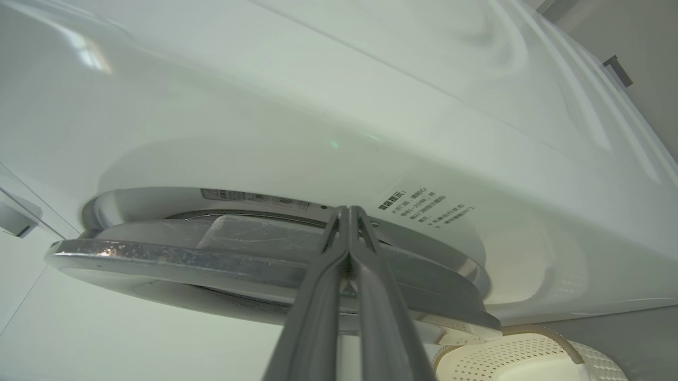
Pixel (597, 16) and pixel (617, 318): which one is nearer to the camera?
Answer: pixel (617, 318)
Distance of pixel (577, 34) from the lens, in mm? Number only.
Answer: 529
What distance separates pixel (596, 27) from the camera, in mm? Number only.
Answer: 497
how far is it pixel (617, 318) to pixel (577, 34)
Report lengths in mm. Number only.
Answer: 573
